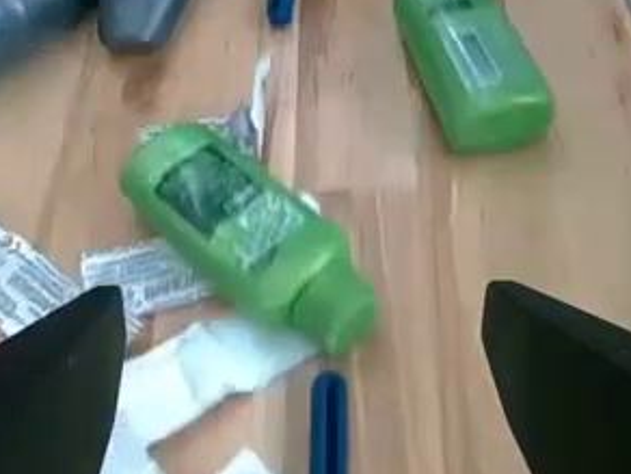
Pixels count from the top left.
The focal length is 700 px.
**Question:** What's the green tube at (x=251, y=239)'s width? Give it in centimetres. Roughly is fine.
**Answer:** Probably around 4 centimetres.

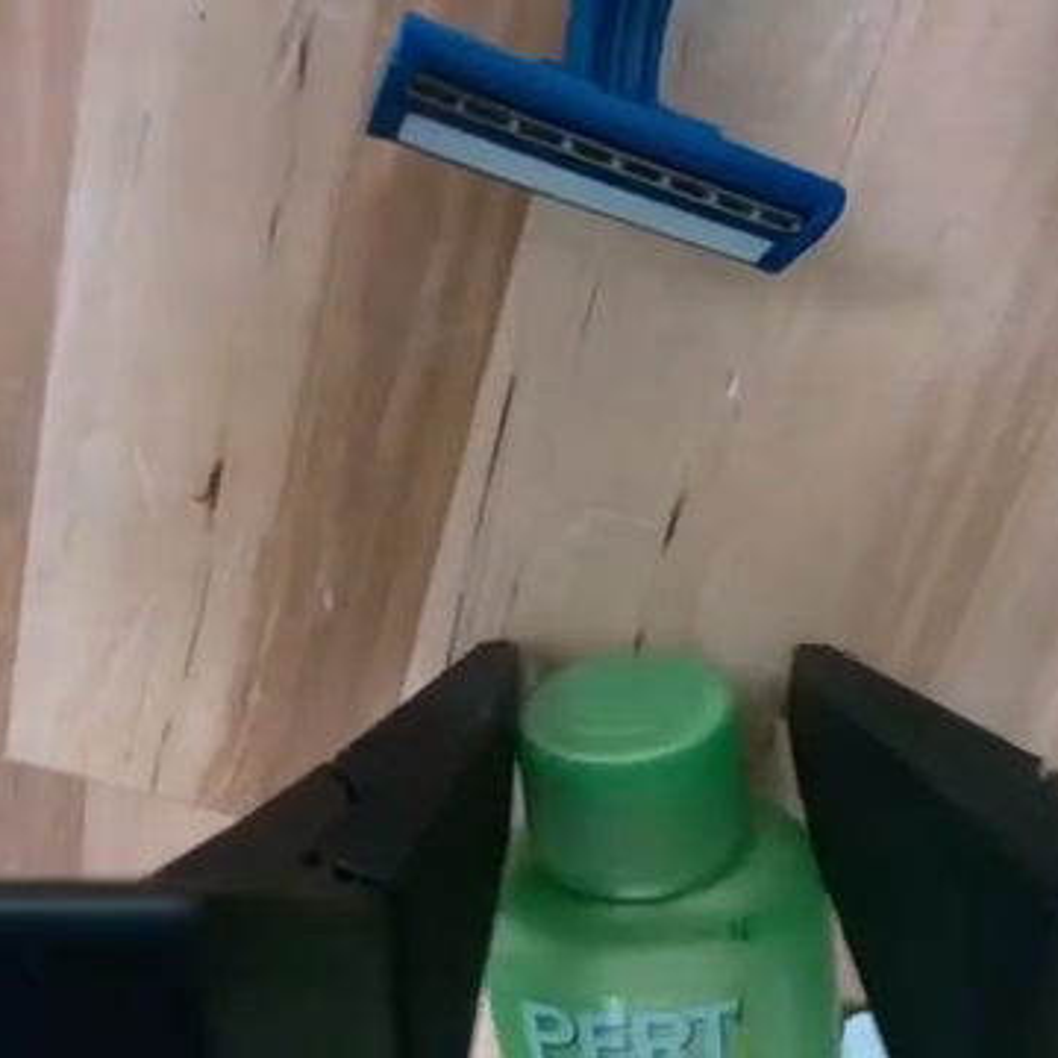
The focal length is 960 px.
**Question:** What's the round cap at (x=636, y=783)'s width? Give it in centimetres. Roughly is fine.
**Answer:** Probably around 2 centimetres.

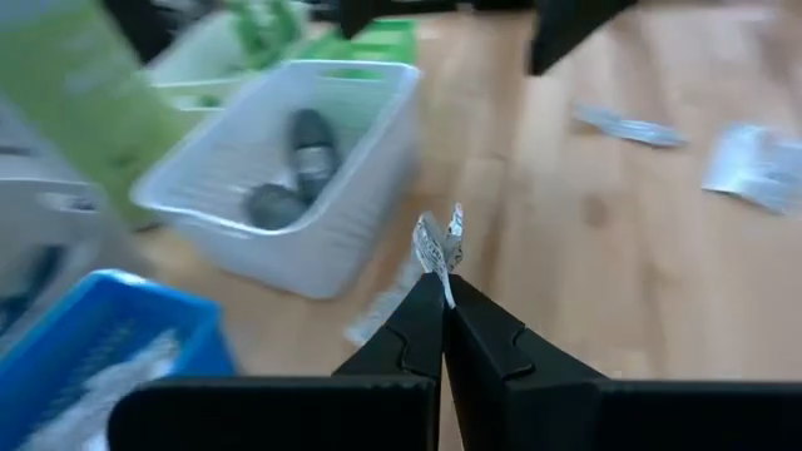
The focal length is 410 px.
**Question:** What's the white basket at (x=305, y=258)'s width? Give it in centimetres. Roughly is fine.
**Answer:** Probably around 21 centimetres.

